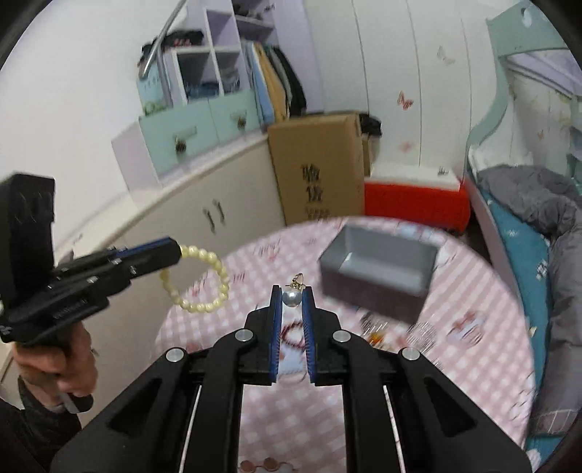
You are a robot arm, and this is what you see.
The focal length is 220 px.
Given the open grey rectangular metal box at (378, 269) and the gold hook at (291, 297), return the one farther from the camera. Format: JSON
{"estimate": "open grey rectangular metal box"}
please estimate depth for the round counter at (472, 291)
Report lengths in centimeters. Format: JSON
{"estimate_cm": 24.7}
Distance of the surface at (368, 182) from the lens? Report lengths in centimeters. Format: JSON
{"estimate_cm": 138.7}
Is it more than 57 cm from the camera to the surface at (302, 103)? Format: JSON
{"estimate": true}
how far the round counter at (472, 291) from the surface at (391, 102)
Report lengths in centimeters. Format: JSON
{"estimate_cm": 153.1}
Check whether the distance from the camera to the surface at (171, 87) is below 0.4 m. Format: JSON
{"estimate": false}
